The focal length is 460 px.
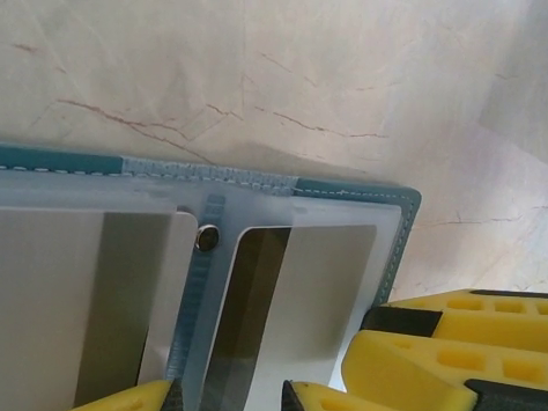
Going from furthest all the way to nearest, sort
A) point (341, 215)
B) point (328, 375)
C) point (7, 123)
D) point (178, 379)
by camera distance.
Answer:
1. point (328, 375)
2. point (341, 215)
3. point (178, 379)
4. point (7, 123)

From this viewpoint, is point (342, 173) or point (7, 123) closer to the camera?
point (7, 123)

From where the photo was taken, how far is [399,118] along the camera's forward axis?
132mm

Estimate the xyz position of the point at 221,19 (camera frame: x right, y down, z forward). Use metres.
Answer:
(-0.010, -0.034, 0.084)

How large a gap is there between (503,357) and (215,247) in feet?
0.24

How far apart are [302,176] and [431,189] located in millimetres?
65

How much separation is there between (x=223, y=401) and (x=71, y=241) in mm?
54

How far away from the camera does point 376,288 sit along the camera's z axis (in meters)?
0.14

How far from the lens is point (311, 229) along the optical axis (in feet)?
0.33

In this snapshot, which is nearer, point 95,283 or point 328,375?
point 95,283

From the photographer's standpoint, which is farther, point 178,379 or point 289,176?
point 289,176

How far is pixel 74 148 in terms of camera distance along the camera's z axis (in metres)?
0.07

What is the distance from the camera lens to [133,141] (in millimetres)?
80

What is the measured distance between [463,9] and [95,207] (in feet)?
0.39

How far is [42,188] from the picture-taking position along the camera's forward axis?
65 mm

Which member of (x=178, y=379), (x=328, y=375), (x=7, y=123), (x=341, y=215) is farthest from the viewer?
(x=328, y=375)

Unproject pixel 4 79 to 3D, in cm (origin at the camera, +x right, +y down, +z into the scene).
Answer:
(-3.9, -1.8, 6.3)

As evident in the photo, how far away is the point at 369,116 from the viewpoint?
0.403 ft

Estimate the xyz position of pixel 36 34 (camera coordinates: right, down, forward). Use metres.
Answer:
(-0.035, -0.025, 0.064)

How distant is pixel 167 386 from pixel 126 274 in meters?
0.02

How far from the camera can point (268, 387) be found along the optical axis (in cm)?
11.1

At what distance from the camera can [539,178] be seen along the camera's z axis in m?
0.22
